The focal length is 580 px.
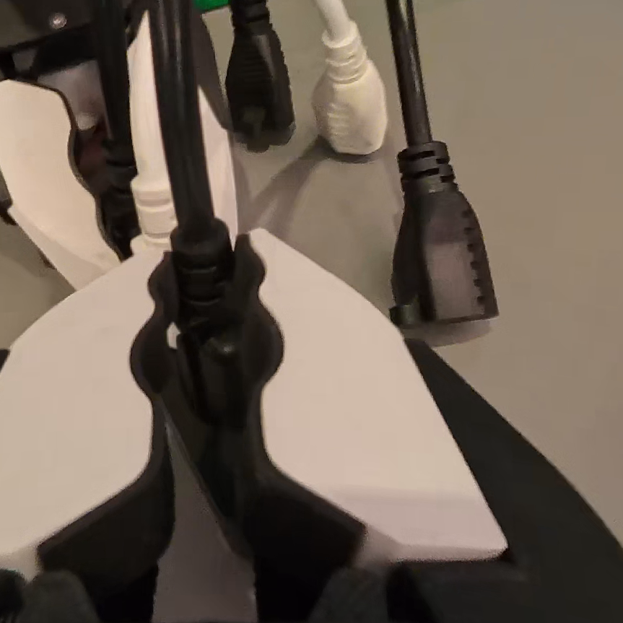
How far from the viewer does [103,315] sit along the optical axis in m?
0.10

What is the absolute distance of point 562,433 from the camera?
198mm

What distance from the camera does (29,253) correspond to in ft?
0.80

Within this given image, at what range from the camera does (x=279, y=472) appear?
75mm

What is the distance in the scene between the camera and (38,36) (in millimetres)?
170

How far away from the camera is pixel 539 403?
0.669ft

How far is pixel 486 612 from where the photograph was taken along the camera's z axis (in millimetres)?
65

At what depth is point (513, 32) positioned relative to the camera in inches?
13.11
